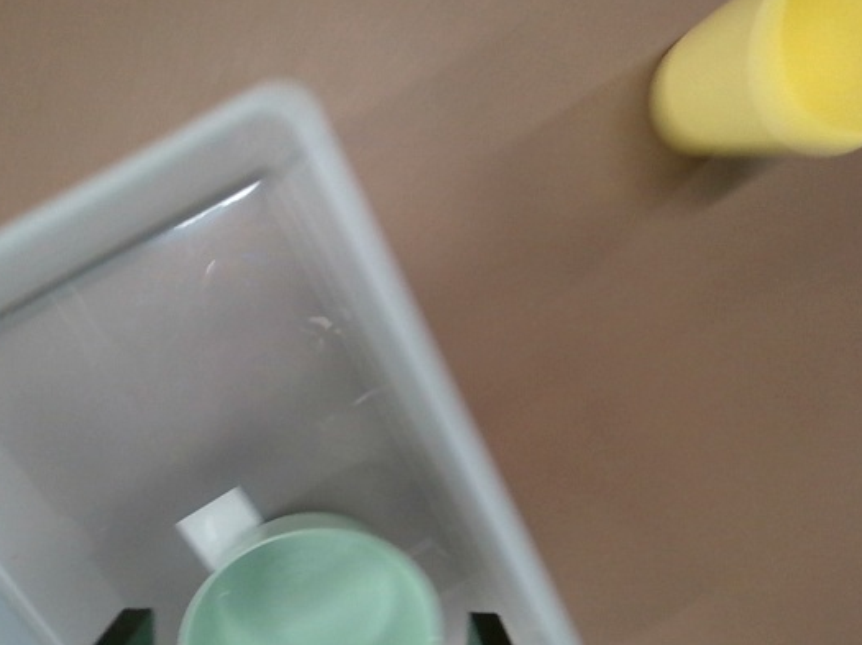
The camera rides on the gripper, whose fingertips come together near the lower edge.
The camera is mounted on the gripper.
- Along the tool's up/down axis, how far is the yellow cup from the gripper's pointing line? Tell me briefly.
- Just 0.174 meters up.
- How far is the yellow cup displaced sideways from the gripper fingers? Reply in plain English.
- 0.167 meters to the right to line up with the yellow cup.
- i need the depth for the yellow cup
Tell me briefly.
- The depth is 0.236 meters.
